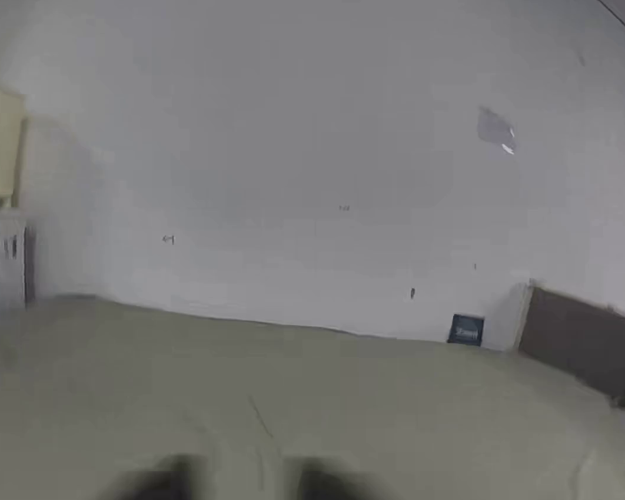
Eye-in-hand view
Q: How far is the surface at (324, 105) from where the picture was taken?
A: 124.0 centimetres.
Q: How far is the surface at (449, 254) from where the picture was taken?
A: 134.3 centimetres.
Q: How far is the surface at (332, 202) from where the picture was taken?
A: 126.1 centimetres.
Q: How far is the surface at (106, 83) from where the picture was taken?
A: 110.3 centimetres.
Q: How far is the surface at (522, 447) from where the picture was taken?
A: 51.3 centimetres.
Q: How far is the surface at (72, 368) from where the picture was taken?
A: 51.9 centimetres.
